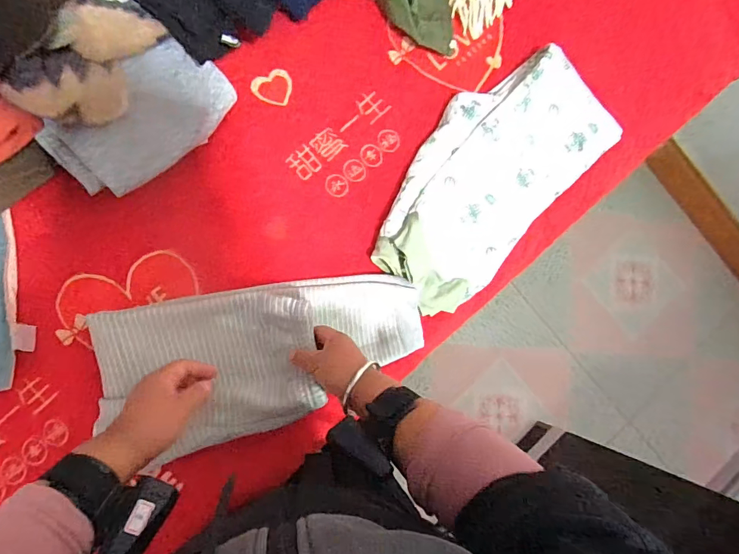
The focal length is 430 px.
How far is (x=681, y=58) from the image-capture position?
0.72 metres

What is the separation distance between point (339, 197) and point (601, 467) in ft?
3.15

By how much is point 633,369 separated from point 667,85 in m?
0.98

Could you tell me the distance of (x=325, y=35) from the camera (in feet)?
2.09

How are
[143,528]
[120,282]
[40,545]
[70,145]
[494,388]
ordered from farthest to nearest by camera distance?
[494,388] → [120,282] → [70,145] → [143,528] → [40,545]

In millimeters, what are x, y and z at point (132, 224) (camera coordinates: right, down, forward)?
(-315, -69, 547)

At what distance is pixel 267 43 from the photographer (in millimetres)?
611

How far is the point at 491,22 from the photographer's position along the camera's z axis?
678 millimetres

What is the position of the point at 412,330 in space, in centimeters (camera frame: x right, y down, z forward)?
(5.6, 7.5, 59.0)

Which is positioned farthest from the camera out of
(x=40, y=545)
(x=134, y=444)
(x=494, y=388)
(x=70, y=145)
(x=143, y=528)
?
(x=494, y=388)

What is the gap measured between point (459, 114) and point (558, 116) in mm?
141

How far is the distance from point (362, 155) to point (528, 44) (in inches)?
11.86

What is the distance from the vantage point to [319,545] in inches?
8.00

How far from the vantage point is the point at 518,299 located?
1348 millimetres

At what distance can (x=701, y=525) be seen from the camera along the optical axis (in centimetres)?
89.3

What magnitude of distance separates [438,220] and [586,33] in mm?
394

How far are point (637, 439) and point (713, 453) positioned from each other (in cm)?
24.8

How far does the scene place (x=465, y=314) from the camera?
645 mm

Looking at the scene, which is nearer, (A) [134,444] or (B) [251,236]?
(A) [134,444]

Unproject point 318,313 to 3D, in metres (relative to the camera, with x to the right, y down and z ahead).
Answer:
(-0.071, 0.051, 0.575)

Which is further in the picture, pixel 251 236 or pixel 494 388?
pixel 494 388

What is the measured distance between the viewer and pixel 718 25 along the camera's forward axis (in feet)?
2.39

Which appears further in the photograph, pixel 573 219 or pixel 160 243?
pixel 573 219
